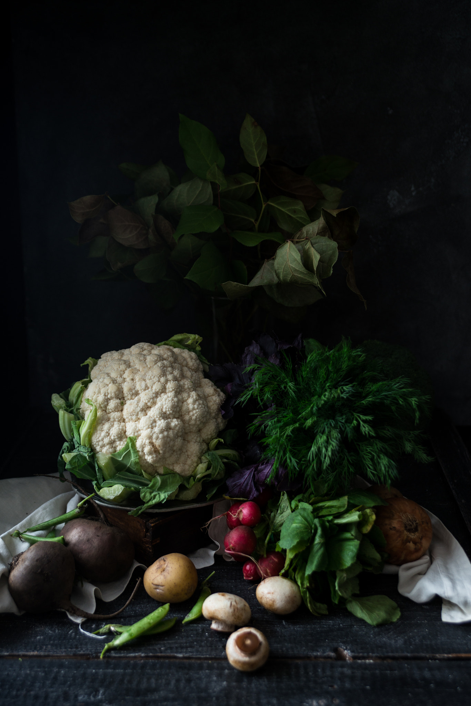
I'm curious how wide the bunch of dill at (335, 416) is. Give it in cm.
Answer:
20.4 centimetres
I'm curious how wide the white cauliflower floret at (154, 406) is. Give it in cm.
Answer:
16.6 centimetres
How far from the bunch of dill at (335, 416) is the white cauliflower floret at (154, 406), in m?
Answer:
0.219 metres
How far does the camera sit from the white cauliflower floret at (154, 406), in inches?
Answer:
29.0 inches
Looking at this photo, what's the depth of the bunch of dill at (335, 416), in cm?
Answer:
66.3 centimetres
